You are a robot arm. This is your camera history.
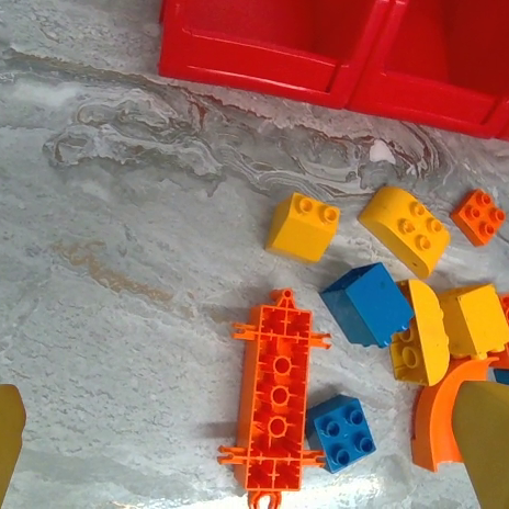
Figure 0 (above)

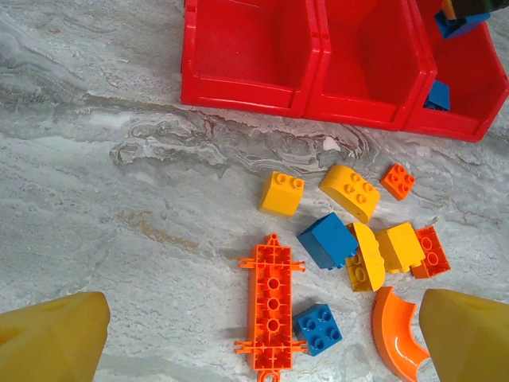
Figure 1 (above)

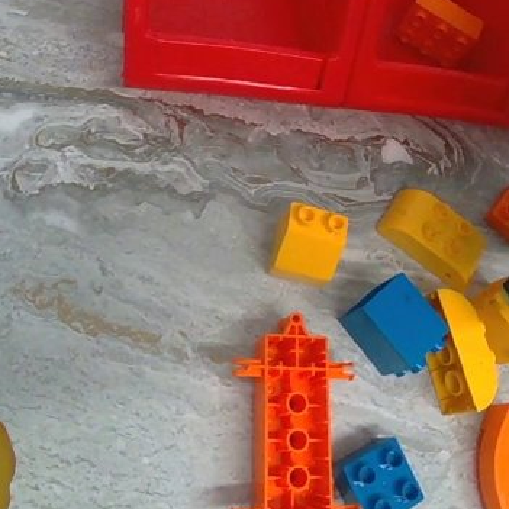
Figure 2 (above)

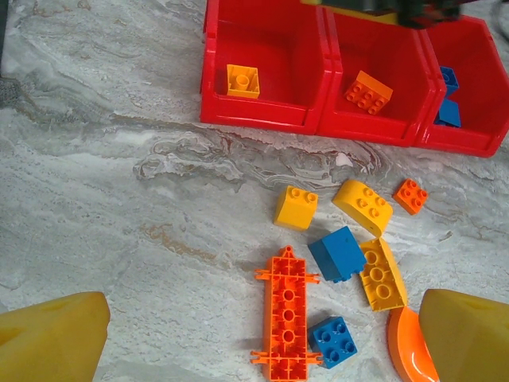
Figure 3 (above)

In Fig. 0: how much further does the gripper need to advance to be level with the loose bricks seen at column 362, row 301 14.3 cm
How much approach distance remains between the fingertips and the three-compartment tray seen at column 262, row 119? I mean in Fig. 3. 24.4 cm
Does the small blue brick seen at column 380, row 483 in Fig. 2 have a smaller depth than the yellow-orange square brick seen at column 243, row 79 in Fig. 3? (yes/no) yes
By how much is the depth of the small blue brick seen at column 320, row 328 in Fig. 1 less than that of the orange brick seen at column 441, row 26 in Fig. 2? 10.3 cm
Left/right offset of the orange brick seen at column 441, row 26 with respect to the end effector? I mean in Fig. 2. right by 9.5 cm
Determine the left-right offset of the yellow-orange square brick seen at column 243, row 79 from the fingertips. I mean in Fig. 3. left by 2.0 cm
